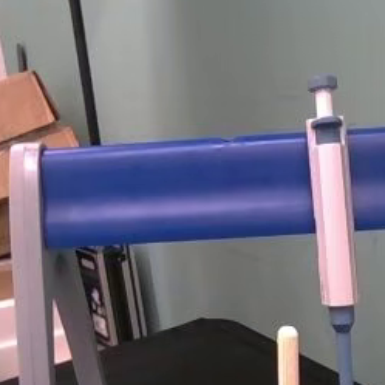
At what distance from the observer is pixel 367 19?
0.859 meters

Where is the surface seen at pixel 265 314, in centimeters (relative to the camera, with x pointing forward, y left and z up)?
(123.3, -15.0, -25.2)

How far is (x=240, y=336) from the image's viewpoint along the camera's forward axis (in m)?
0.742

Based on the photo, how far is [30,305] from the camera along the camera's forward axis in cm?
41.1

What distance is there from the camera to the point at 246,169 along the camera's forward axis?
0.408 metres

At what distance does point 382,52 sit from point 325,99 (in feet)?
1.667

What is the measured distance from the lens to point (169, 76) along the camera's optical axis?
1378 mm

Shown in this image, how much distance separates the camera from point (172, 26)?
4.366 feet

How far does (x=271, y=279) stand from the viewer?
1.192 metres

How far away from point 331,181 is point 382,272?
22.94 inches

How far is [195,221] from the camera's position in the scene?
0.410 meters

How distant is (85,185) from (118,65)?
48.19 inches

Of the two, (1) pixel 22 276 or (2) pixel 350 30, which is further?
(2) pixel 350 30

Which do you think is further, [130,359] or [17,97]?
[17,97]

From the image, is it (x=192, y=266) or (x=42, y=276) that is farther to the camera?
(x=192, y=266)

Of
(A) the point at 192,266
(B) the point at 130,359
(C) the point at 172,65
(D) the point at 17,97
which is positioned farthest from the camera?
(D) the point at 17,97

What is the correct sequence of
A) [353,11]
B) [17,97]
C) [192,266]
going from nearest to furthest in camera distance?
1. [353,11]
2. [192,266]
3. [17,97]

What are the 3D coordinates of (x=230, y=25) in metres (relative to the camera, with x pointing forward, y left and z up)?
(1.144, -0.073, 0.302)

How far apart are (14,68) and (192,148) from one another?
2140mm

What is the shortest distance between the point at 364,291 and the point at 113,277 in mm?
809

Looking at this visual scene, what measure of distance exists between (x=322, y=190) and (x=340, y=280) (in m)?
0.057

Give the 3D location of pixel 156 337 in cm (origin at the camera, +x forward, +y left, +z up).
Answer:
(76.5, 4.4, -18.4)

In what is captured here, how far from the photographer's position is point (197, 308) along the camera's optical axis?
1.507 meters
